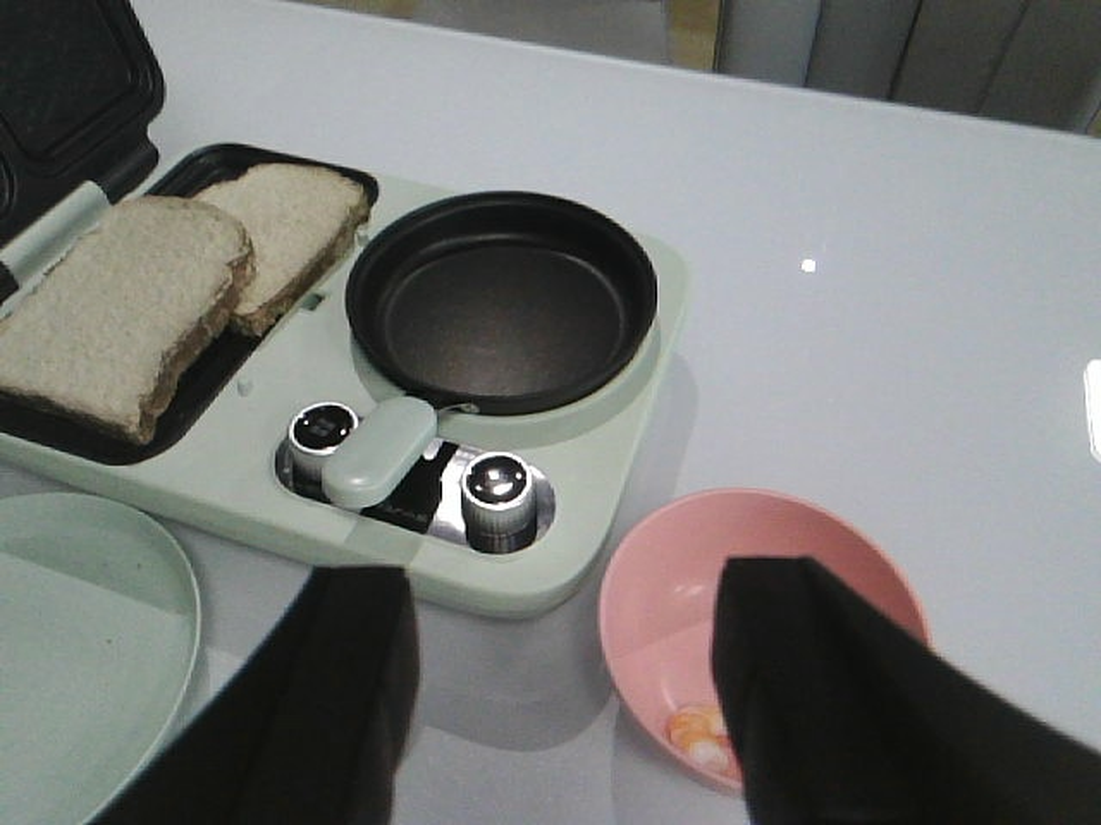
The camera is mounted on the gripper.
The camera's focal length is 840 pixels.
Prompt: Which is further into the scene, the lid or the pink bowl?
A) the pink bowl B) the lid
Response: B

Prompt: I'm about to grab the black pan located at <499, 301>. How wide is it?
A) 8.1 cm B) 32.7 cm C) 16.3 cm D) 65.8 cm
Response: C

Prompt: How far back from the lens is the slice located at <97, 348>?
A) 4.4 cm B) 19.6 cm C) 9.2 cm D) 41.4 cm
Response: D

